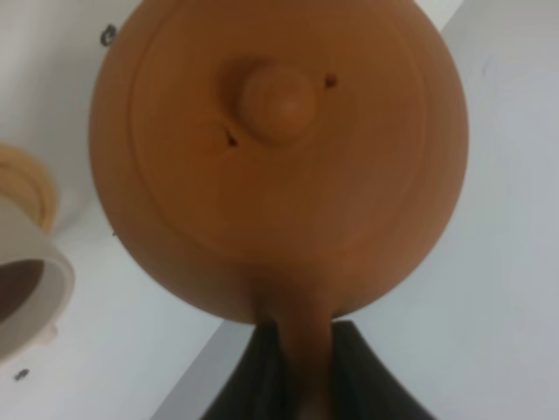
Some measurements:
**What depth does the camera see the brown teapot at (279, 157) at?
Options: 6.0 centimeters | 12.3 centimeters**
12.3 centimeters

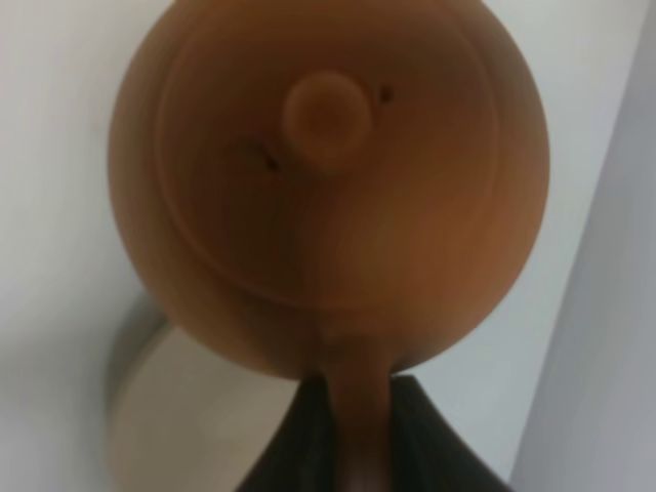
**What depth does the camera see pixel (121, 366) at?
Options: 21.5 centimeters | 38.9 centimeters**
21.5 centimeters

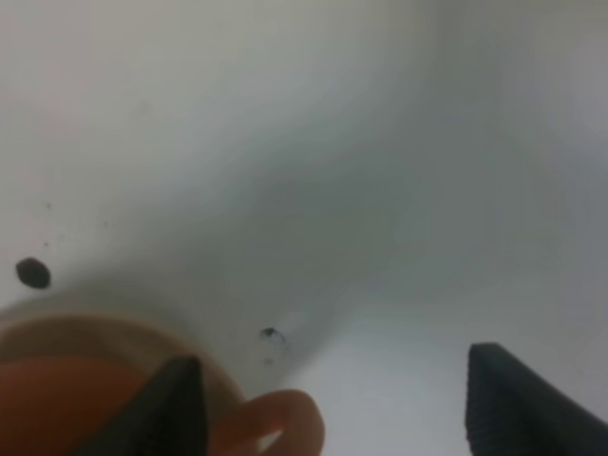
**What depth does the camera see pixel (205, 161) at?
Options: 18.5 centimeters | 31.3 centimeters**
18.5 centimeters

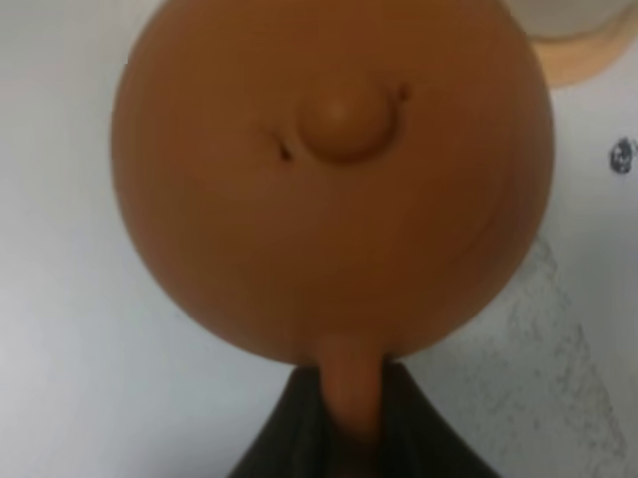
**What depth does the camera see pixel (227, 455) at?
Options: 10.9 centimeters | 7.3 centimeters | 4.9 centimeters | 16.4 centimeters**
16.4 centimeters

